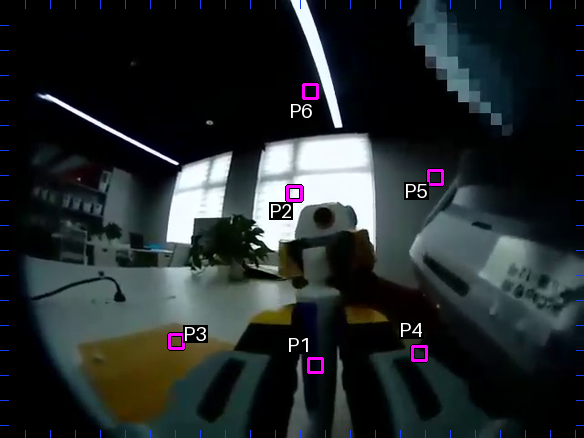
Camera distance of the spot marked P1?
9.3 centimetres or so.
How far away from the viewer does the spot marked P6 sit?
Somewhere near 238.2 centimetres.
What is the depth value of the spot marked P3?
19.8 centimetres.
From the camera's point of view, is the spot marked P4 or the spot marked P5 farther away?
The spot marked P5, by depth.
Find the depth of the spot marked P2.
It's about 299.5 centimetres away.
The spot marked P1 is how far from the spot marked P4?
roughly 6.5 centimetres
